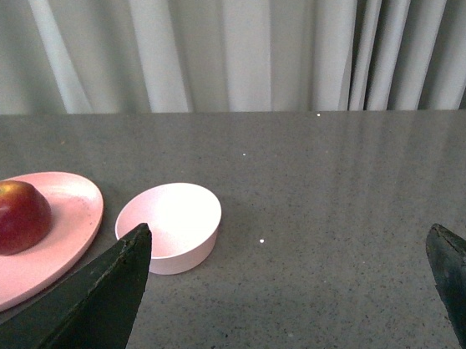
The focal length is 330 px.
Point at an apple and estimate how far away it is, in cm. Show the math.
Position in the image: (22, 212)
Edges: (22, 181), (22, 250)
Span in pixels = 250 − 181 = 69 px
True span ≈ 8.2 cm
Depth = focal length × true span / span in pixels = 330 × 8.2 / 69 = 39.2 cm
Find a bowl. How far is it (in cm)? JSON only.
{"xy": [180, 212], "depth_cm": 45.2}
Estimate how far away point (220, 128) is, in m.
0.68
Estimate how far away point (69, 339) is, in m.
0.06
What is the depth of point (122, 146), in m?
0.62
